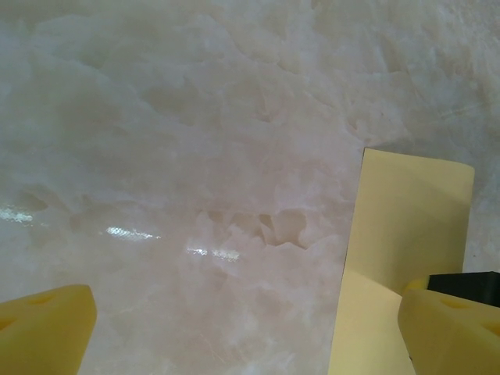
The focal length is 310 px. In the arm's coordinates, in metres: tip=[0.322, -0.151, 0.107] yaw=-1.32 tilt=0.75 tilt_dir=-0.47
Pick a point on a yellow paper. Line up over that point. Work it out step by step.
Yellow paper: at (389, 254)
Spot straight below the gripper: (160, 262)
Offset right in the picture ≈ 0.184 m
Offset up in the picture ≈ -0.005 m (measured in the arm's xy plane; from this camera angle, the point appears above the landing spot)
Picture right, in the arm's axes = (cos(yaw), sin(yaw)) = (cos(-1.32), sin(-1.32)) = (0.248, -0.969)
Picture up, in the arm's axes = (-sin(yaw), cos(yaw)) = (0.969, 0.248)
Move = offset right * picture right + offset up * picture up = 0.184 * (0.248, -0.969) + (-0.005) * (0.969, 0.248) = (0.041, -0.180) m
Goal = tip + move = (0.322, -0.151) + (0.041, -0.180) = (0.363, -0.331) m
Length of the move = sqrt(0.041^2 + (-0.180)^2) = 0.185 m
Lined up before moving (within 0.02 m)? 0.185 >= 0.02, so no
